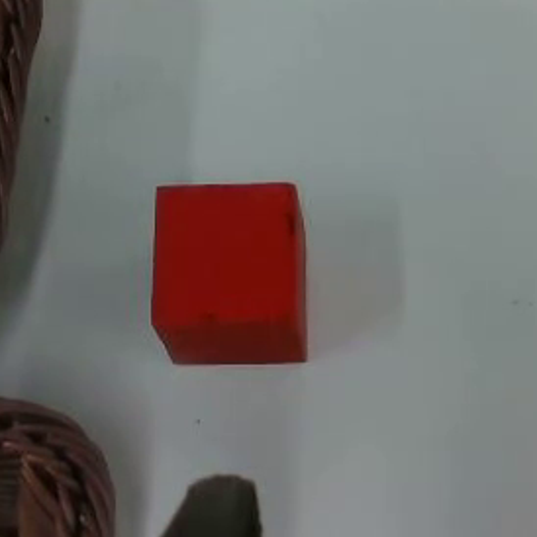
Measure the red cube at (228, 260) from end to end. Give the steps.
Actual size ≈ 6.5 cm
Opposite edges: (228, 185), (228, 363)
Apparent size = 363 − 185 = 178 px
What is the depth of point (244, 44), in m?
0.49
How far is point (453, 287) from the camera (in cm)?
43.7
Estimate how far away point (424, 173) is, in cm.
45.7
